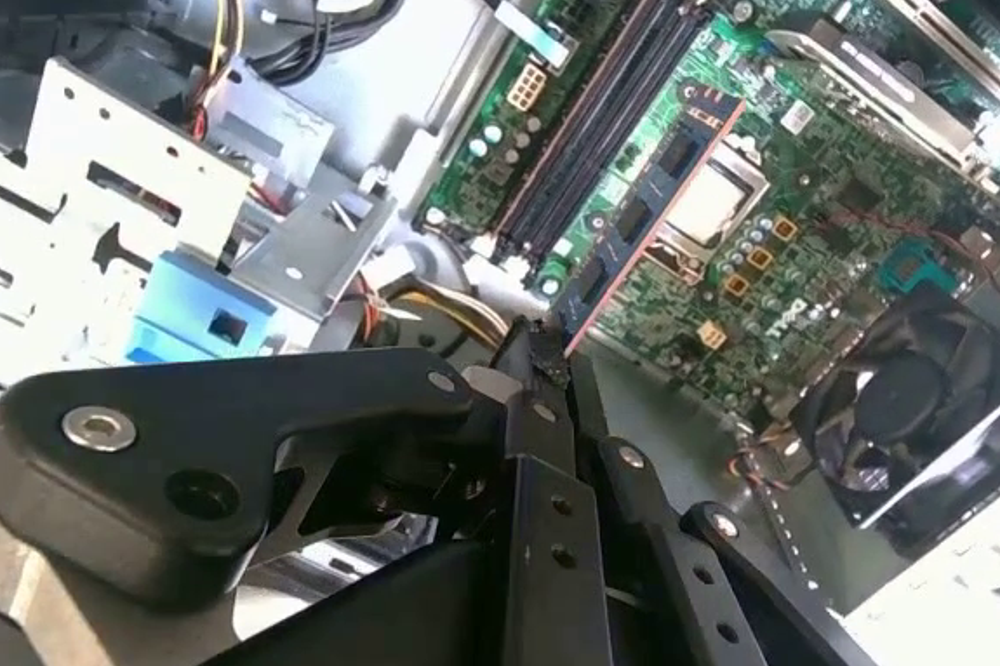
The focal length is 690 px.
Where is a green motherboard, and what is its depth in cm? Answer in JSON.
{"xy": [814, 219], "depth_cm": 35.9}
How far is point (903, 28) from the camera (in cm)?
31.2
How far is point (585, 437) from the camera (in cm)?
12.7
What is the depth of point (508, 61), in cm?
32.2
